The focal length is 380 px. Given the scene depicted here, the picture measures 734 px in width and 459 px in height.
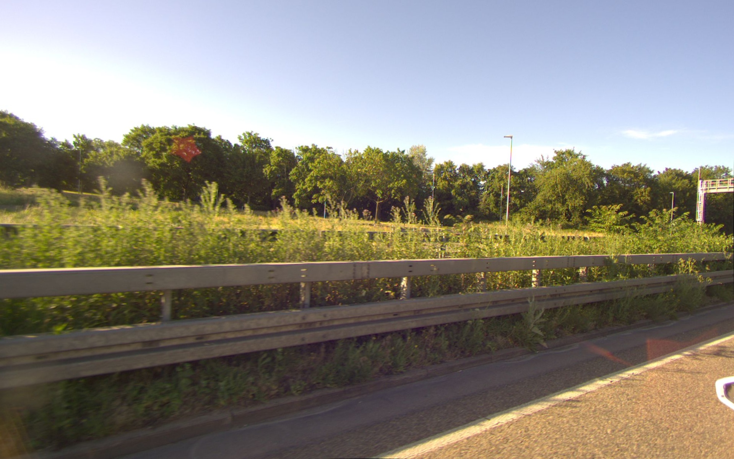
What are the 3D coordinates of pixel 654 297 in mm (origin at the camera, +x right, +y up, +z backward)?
(5371, -1177, -7099)

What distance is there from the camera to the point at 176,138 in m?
60.7

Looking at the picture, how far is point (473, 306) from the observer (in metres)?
4.45

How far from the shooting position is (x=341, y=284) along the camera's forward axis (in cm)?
418

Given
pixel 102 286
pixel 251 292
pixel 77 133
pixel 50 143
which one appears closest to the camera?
pixel 102 286

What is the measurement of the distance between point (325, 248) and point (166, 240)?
186cm

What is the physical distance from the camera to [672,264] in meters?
7.82

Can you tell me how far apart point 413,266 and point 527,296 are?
182 cm

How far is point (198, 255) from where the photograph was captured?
3.98 m

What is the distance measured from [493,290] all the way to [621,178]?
90020mm

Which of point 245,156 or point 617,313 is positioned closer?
point 617,313

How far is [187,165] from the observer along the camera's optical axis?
61.5 metres

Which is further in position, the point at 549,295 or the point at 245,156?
the point at 245,156

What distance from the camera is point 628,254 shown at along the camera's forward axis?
7.35 m

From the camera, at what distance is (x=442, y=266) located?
474 centimetres

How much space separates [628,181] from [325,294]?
91.6 metres

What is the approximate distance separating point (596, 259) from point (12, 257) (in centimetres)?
797

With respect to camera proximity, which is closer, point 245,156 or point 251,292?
point 251,292

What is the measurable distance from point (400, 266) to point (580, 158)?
287ft

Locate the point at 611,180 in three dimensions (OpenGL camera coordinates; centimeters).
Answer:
(5130, 1061, -7989)

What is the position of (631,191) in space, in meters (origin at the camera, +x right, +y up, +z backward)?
(54.08, 8.18, -77.84)

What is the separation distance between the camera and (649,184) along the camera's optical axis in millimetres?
79078

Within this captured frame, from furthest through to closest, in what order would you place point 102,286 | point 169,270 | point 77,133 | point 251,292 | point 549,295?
point 77,133, point 549,295, point 251,292, point 169,270, point 102,286
